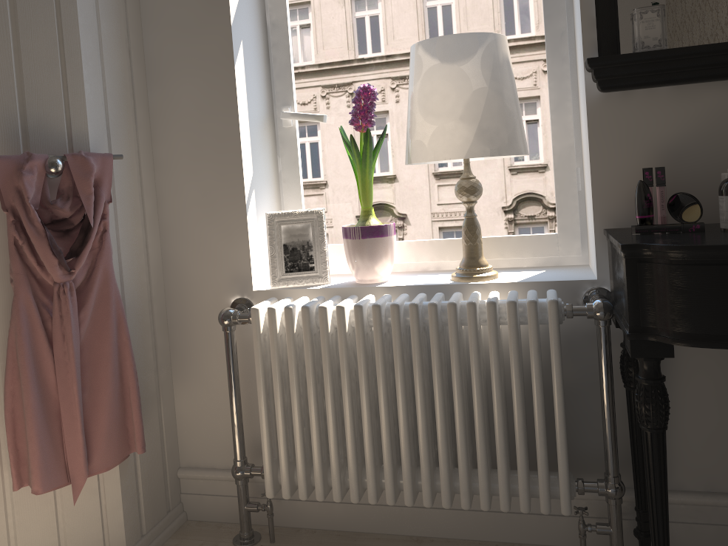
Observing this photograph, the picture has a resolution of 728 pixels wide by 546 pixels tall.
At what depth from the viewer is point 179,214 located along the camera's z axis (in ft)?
6.37

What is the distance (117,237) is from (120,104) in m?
0.37

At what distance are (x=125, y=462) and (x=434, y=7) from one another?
5.13ft

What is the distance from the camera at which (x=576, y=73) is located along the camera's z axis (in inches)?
72.5

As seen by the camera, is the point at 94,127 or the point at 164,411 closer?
the point at 94,127

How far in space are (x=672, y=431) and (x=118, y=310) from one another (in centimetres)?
144

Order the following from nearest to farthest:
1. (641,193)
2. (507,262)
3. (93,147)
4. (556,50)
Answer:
1. (641,193)
2. (93,147)
3. (556,50)
4. (507,262)

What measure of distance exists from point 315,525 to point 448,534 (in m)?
0.38

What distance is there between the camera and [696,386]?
5.40 feet

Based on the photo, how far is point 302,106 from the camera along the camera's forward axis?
206 cm

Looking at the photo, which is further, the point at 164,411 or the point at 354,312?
the point at 164,411

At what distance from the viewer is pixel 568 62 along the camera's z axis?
1821 mm

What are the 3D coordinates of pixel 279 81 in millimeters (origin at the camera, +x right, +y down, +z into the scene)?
(-274, -615, 2050)

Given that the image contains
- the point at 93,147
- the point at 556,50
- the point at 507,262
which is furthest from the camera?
the point at 507,262

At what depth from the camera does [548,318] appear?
1554 mm

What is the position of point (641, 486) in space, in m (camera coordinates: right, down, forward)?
(0.68, 0.52, 1.66)

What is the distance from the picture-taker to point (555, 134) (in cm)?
186

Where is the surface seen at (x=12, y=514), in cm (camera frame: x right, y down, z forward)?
(-86, 59, 167)

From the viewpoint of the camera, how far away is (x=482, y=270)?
1782 mm

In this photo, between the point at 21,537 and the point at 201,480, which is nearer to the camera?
the point at 21,537

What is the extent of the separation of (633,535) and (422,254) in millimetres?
921

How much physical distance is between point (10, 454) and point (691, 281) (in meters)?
1.55

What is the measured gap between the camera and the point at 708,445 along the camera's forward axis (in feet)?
5.45
